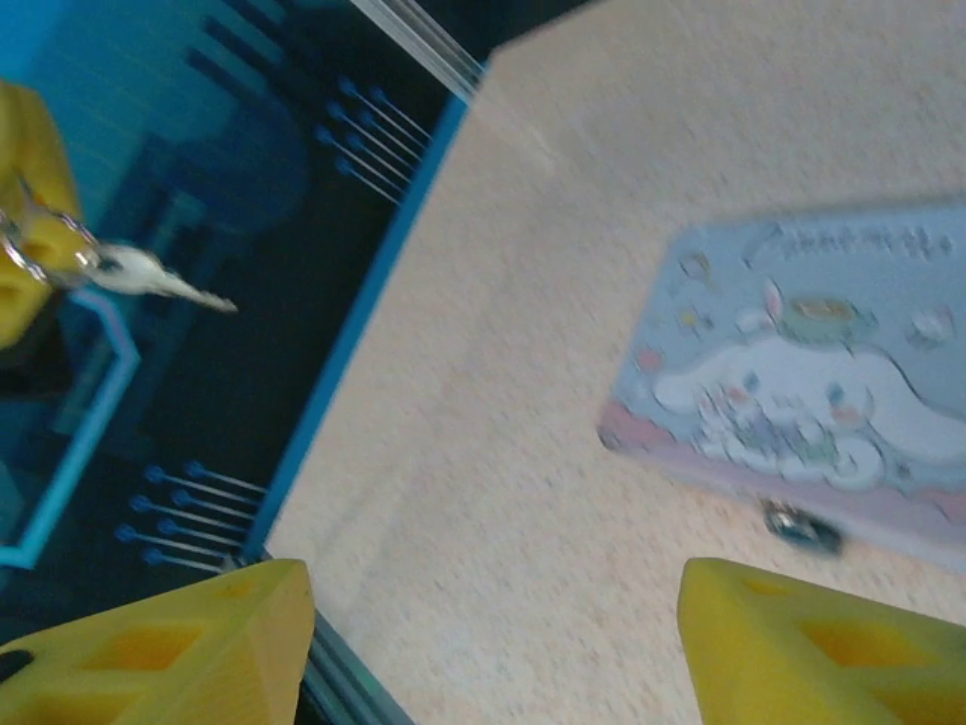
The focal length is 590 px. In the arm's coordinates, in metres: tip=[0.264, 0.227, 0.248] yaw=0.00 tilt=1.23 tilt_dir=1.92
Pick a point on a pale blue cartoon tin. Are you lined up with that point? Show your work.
Pale blue cartoon tin: pixel (817, 401)
Spot straight below the gripper: (912, 711)
Error right in the picture ≈ 0.023 m, after correcting for the viewing angle (in raw pixels, the point is left of the landing spot)
Error up in the picture ≈ 0.100 m
Picture right, in the arm's axes = (cos(yaw), sin(yaw)) = (cos(0.00), sin(0.00)) = (1.000, 0.000)
Picture up, in the arm's axes = (-sin(yaw), cos(yaw)) = (0.000, 1.000)
Move = error right × picture right + error up × picture up = 0.023 × (1.000, 0.000) + 0.100 × (0.000, 1.000) = (0.023, 0.100) m
New position = tip + move = (0.264, 0.227) + (0.023, 0.100) = (0.287, 0.327) m
Distance to move = √(0.023² + 0.100²) = 0.103 m
Lined up (within 0.02 m)? 0.103 ≥ 0.02, so no
